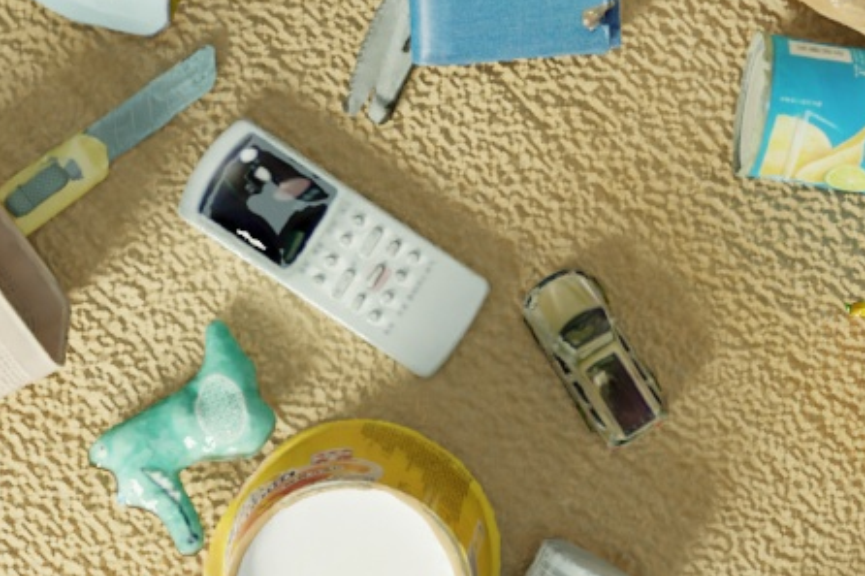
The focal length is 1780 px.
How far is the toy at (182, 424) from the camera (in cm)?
84.3
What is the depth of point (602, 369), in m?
0.842
